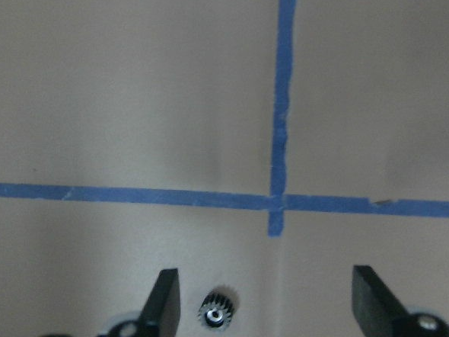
Is the small black toothed bearing gear @ <215, 314> on the gripper's right or left side? -> left
what's the forward distance to the small black toothed bearing gear @ <215, 314> from the fingertips along the gripper's axis -> 0.068 m
